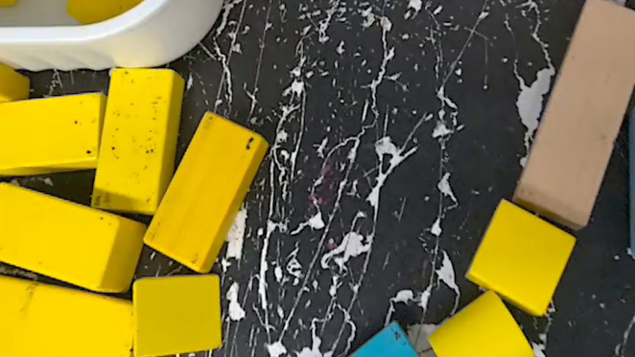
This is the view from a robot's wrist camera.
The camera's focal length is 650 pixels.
Input: Going by the picture, should the yellow block at pixel (217, 171) be shifted right or left to make it more off-centre?
Output: left
Input: Which half of the frame is the better place to drop a tool that must not touch the yellow block at pixel (217, 171), right or left?
Output: right
Input: Which side of the image centre is crowded by the yellow cube at pixel (524, 250), right or left?
Output: right
